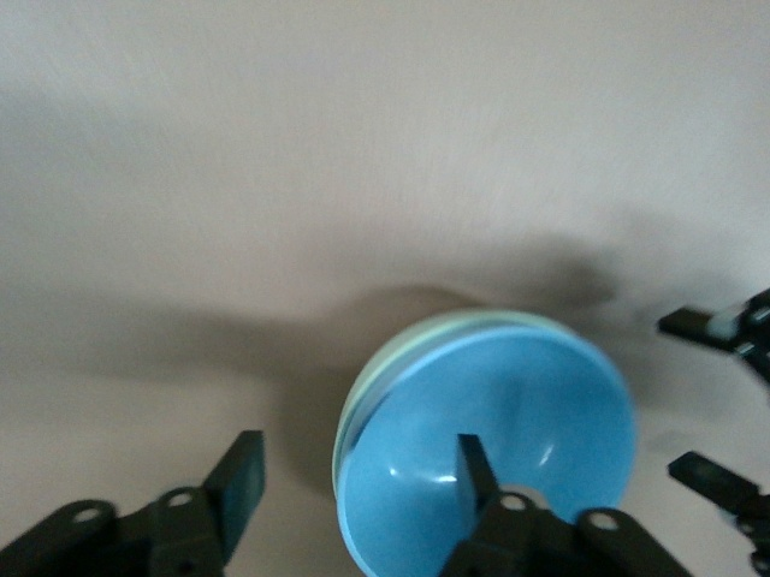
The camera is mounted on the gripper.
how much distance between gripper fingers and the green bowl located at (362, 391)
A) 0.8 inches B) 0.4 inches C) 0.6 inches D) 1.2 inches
D) 1.2 inches
